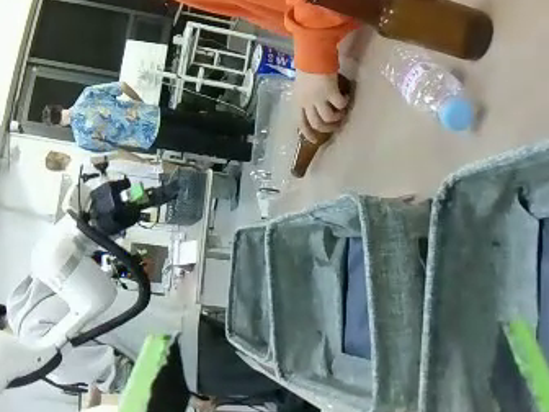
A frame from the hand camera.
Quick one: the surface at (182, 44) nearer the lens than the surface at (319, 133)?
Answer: no
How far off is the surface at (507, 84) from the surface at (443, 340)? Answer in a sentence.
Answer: The surface at (443, 340) and the surface at (507, 84) sit about 24.8 cm from each other.
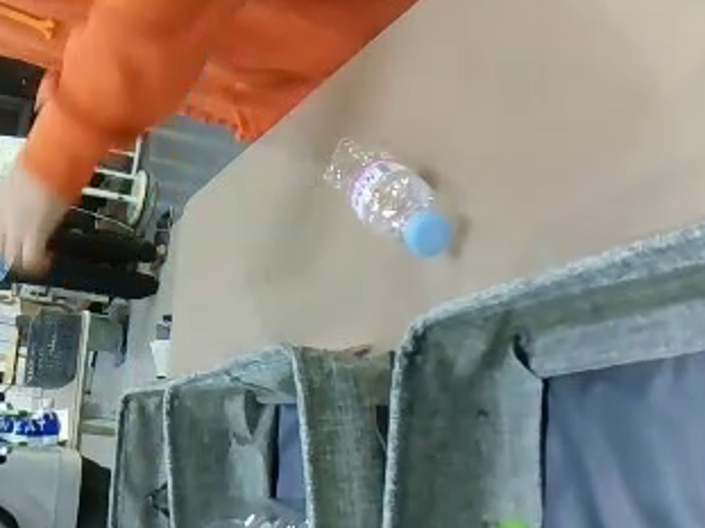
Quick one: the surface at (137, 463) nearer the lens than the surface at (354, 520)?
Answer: no
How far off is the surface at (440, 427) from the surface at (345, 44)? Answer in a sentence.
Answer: The surface at (345, 44) and the surface at (440, 427) sit about 54.1 cm from each other.
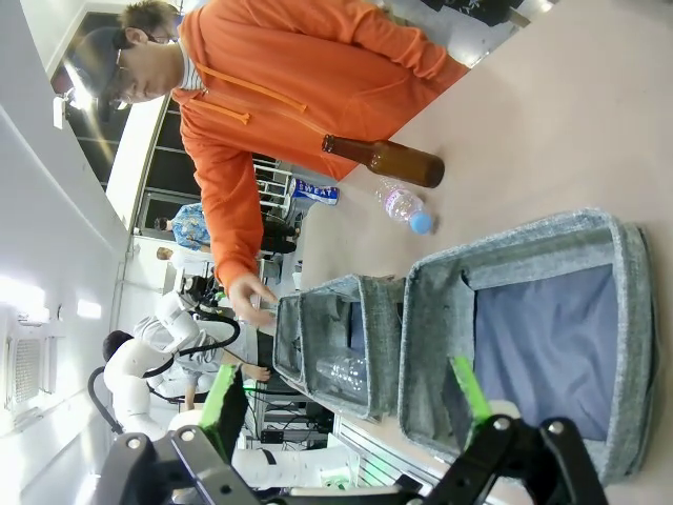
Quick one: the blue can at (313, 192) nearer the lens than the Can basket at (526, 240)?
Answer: no
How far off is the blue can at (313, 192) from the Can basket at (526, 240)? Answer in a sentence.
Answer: The Can basket at (526, 240) and the blue can at (313, 192) sit about 76.2 cm from each other.
